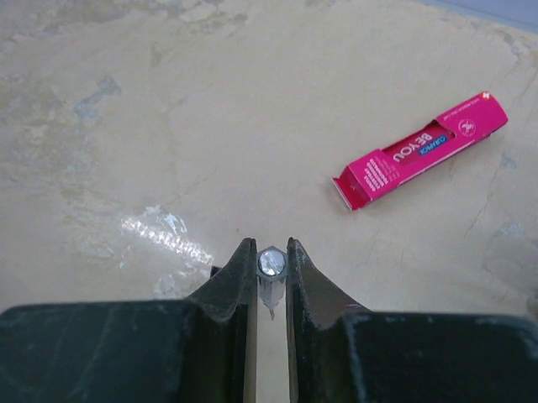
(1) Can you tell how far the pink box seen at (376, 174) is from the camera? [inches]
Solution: approximately 11.1 inches
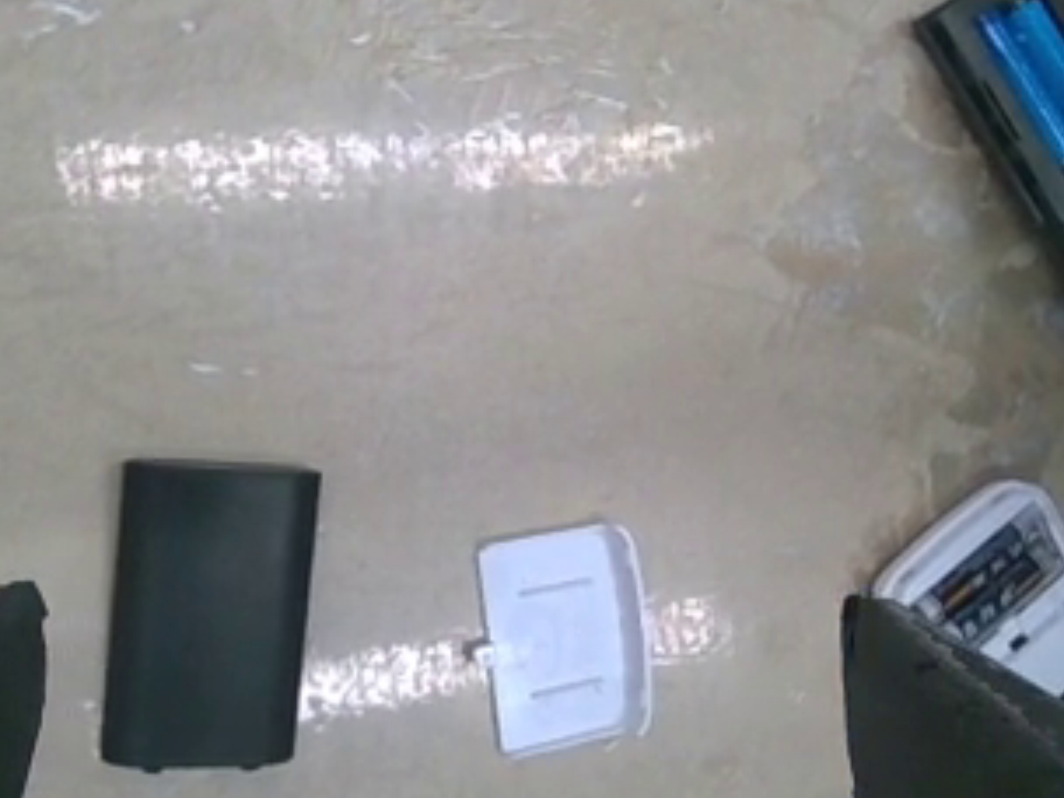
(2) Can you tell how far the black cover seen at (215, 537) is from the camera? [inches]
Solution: approximately 10.7 inches
